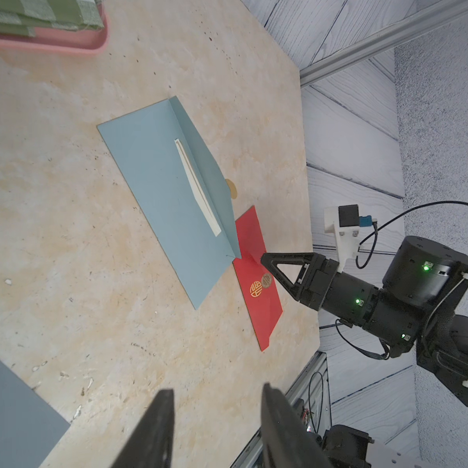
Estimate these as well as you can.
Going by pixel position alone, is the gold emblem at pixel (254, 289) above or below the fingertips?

above

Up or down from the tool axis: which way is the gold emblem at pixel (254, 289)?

down

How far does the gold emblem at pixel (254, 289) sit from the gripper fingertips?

37.5 cm

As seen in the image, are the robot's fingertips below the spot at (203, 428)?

no

